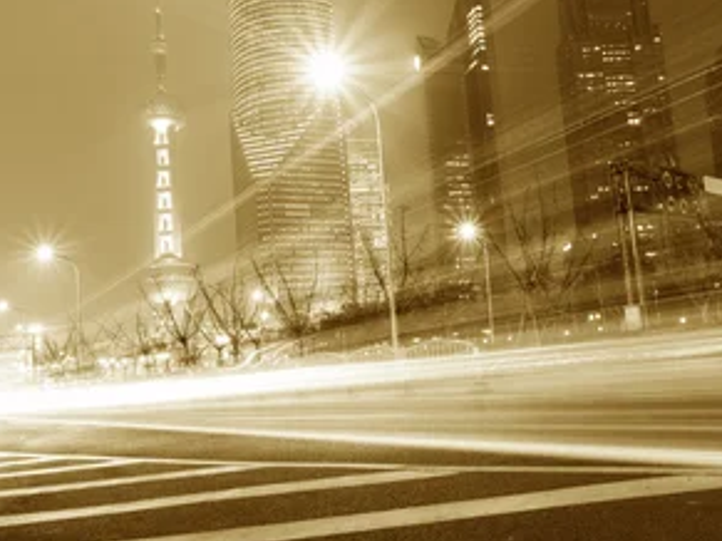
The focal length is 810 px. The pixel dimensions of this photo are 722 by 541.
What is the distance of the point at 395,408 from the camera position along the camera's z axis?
1569cm

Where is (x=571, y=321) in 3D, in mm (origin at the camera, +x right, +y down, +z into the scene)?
(13896, 3371, 51540)

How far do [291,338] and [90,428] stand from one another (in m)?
50.1

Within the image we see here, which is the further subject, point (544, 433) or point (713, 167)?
point (713, 167)

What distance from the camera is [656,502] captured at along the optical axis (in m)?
4.74

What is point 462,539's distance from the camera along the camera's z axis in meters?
4.38

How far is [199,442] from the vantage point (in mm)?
11552

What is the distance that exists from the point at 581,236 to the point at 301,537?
6003 cm

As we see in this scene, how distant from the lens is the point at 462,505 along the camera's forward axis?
17.3 ft

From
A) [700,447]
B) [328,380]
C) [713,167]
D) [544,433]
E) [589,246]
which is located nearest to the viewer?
[700,447]

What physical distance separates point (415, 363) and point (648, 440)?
10947mm

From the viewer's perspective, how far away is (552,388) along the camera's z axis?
1617 cm

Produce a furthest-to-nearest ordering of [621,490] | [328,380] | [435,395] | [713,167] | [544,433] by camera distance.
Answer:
[713,167], [328,380], [435,395], [544,433], [621,490]

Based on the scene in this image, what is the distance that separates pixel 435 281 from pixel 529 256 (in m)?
13.3

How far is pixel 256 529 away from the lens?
5.26 metres

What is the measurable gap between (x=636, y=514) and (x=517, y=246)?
5772cm

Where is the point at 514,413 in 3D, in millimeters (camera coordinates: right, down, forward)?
(2461, 2268, 12612)

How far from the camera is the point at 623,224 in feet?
113

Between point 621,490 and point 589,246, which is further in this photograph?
point 589,246

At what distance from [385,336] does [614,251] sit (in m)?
19.0

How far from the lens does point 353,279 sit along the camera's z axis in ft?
256

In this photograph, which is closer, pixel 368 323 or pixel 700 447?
pixel 700 447

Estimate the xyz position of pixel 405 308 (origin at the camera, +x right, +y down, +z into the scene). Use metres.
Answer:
(3.58, 2.94, 61.62)
